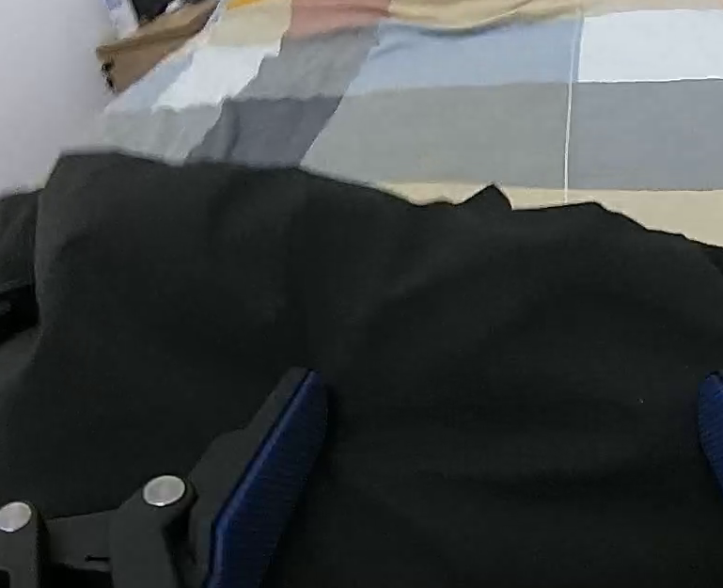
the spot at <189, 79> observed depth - 0.81 m
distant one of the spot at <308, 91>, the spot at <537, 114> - the spot at <308, 91>
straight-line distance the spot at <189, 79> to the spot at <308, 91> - 0.26 m
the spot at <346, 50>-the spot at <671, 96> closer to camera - the spot at <671, 96>
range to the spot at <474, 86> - 0.56 m
